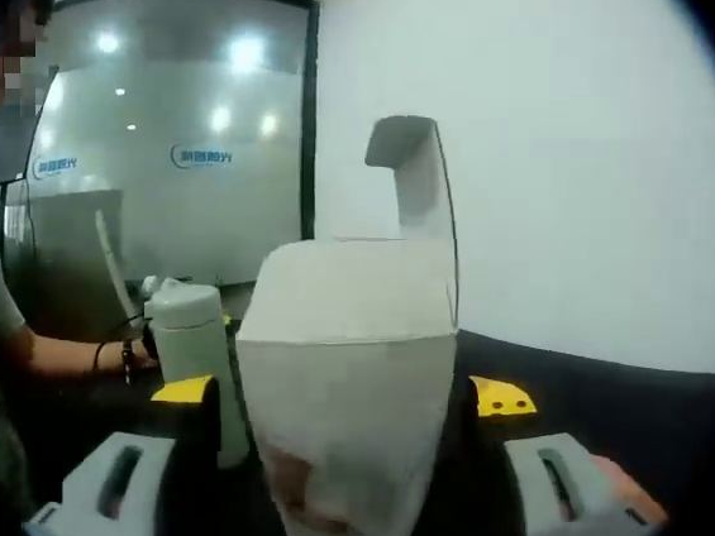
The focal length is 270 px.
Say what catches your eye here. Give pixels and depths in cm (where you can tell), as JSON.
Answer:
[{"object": "glass partition", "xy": [170, 144]}, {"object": "pale green cup", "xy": [190, 341], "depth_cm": 15.5}, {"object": "white cardboard box", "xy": [347, 436]}]

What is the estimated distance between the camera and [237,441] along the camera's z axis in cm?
18.4

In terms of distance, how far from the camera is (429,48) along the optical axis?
1.709ft

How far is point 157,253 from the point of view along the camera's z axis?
75.5cm

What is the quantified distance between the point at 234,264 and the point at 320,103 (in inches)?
30.06

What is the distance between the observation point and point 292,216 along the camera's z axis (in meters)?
1.054

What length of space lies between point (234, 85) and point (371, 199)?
763 mm

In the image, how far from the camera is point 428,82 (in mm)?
551

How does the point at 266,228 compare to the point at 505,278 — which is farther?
the point at 266,228

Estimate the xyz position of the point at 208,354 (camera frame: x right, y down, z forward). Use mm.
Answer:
(-109, 65, 166)

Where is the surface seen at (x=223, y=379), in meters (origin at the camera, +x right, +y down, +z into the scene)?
(-0.106, 0.091, 0.181)

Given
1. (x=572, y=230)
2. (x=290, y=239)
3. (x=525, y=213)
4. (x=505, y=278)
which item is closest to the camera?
(x=572, y=230)

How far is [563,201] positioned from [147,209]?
3.846 ft

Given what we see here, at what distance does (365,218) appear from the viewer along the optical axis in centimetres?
81.1

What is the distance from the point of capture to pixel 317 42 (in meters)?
0.953

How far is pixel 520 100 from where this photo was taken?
1.272ft

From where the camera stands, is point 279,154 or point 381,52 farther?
point 279,154

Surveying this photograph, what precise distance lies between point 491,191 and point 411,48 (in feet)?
1.627
